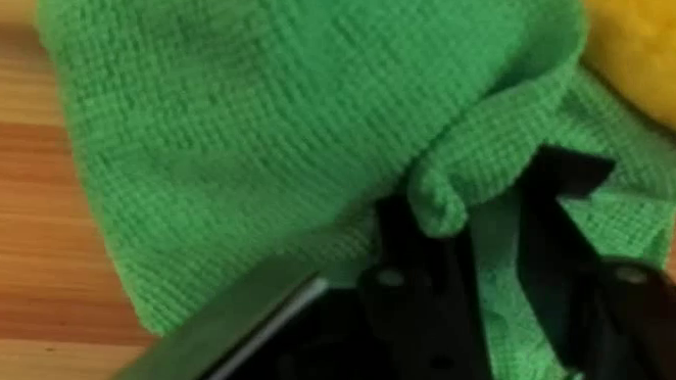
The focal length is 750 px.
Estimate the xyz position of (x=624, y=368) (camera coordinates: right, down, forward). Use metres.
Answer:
(0.036, 0.023, 0.095)

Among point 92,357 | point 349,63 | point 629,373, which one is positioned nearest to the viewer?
point 629,373

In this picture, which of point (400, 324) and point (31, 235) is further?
point (31, 235)

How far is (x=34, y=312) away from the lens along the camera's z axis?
0.18m

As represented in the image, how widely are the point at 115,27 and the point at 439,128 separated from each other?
6.2cm

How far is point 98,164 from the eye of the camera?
145mm

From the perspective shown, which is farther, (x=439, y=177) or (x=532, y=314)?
(x=439, y=177)

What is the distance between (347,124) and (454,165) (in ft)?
0.08

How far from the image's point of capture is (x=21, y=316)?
0.18 meters

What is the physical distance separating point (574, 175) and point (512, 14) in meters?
0.04

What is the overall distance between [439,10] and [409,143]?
25 millimetres

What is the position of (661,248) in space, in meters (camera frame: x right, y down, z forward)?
(0.074, 0.013, 0.171)

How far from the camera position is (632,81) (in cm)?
14.4

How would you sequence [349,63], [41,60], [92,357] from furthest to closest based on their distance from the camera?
[92,357] → [41,60] → [349,63]

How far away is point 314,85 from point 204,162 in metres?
0.03

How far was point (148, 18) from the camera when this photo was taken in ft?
0.44

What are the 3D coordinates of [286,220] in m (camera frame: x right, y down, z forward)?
(-0.010, 0.006, 0.150)

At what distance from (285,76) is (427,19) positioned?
0.091 ft

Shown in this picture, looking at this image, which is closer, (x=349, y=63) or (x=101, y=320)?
(x=349, y=63)

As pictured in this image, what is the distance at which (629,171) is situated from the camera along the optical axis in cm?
15.5

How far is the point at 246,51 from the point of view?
13.1cm

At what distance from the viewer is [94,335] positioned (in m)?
0.18

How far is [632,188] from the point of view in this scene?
0.16 meters
